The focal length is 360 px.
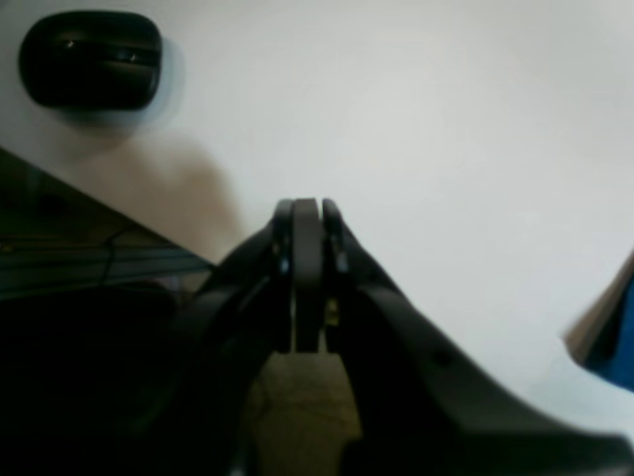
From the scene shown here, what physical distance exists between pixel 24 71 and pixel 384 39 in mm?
228

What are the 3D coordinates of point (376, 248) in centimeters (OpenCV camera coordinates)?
(3.2, 0.6, 20.0)

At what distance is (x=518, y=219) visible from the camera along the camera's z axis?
0.583 feet

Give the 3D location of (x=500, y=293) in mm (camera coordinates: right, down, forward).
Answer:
(90, 28, 179)

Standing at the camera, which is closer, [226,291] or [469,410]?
[469,410]

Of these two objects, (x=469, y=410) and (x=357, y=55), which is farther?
(x=357, y=55)

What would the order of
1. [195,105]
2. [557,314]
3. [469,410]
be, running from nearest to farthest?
1. [469,410]
2. [557,314]
3. [195,105]

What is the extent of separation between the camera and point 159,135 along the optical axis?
0.242 meters

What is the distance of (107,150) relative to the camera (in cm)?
25.6

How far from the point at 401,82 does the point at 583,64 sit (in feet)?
0.272

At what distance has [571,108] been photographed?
0.562 ft

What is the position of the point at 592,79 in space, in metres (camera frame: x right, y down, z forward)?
(0.127, -0.073, 0.169)

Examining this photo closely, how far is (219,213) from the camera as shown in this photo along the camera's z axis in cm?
22.9

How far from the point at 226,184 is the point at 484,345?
0.566 ft

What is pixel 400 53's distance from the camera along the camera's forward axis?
0.652 ft

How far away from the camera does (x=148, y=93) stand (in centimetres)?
22.8

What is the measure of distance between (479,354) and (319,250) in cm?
12.6

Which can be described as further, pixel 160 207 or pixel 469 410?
pixel 160 207

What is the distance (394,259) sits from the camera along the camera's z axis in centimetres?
19.7

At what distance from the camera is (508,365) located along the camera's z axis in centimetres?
17.6

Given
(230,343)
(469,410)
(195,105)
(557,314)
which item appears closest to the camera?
(469,410)

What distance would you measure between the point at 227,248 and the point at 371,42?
148mm

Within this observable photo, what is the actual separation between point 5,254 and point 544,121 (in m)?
0.503
